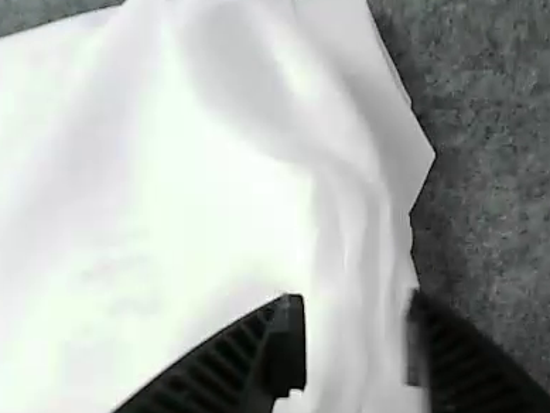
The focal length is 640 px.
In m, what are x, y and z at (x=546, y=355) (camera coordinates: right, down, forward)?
(0.082, 0.045, 0.190)

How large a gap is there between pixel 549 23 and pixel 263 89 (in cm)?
8.6

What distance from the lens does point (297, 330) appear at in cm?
11.9

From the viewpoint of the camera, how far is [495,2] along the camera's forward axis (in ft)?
0.577

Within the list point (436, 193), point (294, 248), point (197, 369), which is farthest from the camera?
point (436, 193)

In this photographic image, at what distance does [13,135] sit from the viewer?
17.9cm

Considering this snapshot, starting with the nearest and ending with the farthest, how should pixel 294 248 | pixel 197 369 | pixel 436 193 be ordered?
pixel 197 369 → pixel 294 248 → pixel 436 193

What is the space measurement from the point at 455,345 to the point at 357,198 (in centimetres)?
5.2

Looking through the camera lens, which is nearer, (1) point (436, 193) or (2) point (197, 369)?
(2) point (197, 369)

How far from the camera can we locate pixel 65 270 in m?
0.174

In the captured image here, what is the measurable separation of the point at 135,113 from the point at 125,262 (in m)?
0.039

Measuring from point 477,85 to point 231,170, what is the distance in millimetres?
75

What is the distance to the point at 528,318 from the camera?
188 millimetres

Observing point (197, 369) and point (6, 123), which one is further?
point (6, 123)

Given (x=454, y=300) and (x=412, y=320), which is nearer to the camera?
(x=412, y=320)

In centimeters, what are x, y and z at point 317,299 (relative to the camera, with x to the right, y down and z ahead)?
(1.0, 2.2, 14.9)

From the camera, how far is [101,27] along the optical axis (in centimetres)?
17.5

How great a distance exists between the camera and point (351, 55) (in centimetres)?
16.2

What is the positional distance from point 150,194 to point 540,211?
0.111m

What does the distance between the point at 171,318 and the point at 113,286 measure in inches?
0.68

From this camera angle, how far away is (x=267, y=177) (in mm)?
158

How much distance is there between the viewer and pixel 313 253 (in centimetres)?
15.1

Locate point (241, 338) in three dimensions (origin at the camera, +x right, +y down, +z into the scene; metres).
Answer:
(-0.006, 0.023, 0.115)
